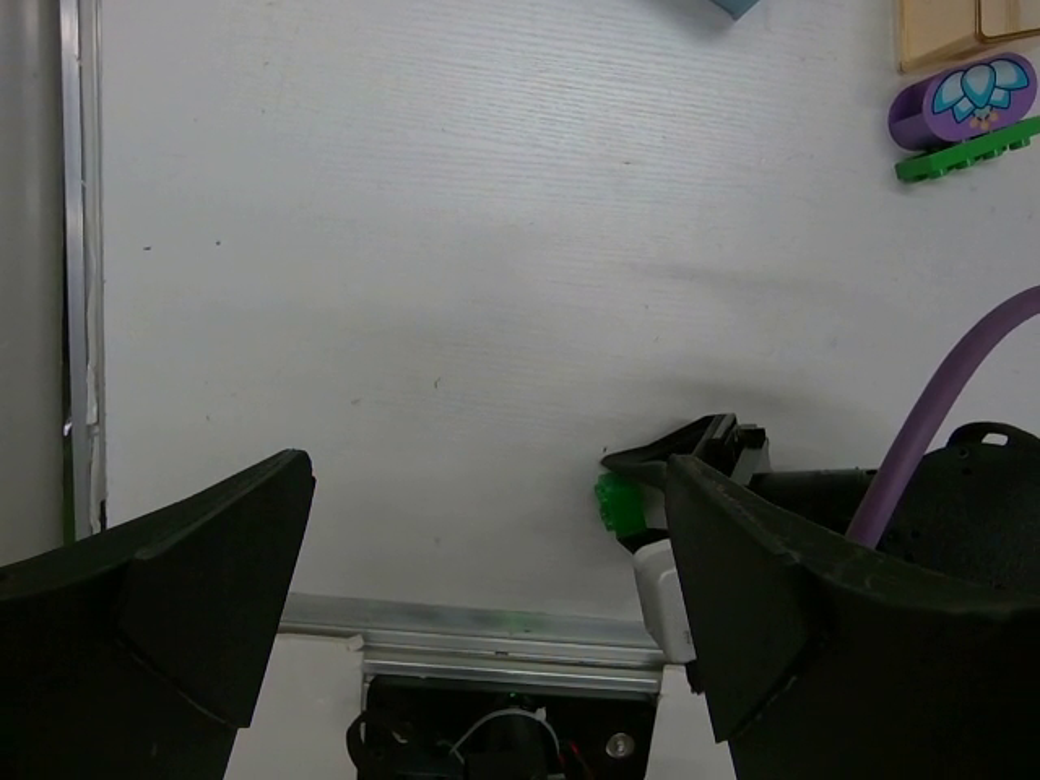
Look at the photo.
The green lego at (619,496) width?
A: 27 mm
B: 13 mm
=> A
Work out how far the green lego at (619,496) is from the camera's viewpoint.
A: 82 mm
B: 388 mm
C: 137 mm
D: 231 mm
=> B
